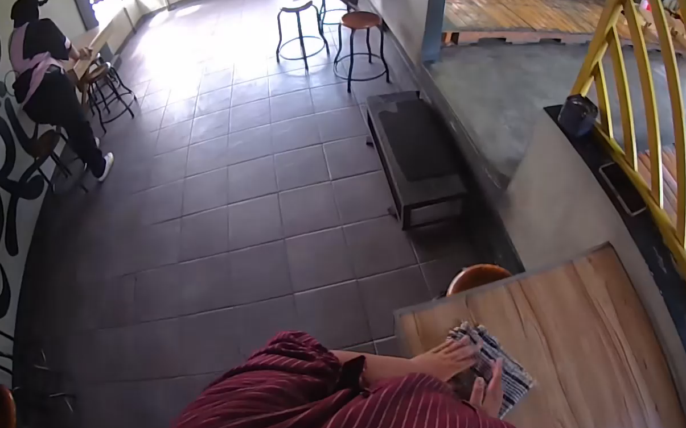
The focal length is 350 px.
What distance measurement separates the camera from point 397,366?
52.6cm

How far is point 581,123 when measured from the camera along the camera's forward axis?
0.806 metres

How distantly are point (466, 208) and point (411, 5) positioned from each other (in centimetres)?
125.4

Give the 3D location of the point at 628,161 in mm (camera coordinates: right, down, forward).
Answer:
(814, -157, 749)

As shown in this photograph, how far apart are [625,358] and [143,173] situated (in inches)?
106.37

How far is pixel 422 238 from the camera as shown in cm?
171.1

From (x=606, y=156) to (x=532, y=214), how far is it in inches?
15.15

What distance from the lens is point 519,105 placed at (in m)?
1.652

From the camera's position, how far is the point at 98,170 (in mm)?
2164

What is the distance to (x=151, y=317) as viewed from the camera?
4.994 ft

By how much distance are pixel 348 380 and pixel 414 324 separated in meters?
0.406

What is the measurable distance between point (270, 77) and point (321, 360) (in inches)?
107.06

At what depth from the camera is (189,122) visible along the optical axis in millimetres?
2430

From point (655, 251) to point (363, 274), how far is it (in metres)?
1.215

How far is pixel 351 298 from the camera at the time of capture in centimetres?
153.2

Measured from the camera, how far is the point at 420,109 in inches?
74.42

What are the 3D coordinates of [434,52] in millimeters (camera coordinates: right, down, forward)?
(530, -977, 1891)

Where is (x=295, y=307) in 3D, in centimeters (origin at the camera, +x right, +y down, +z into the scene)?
(-22.0, 41.6, 152.2)
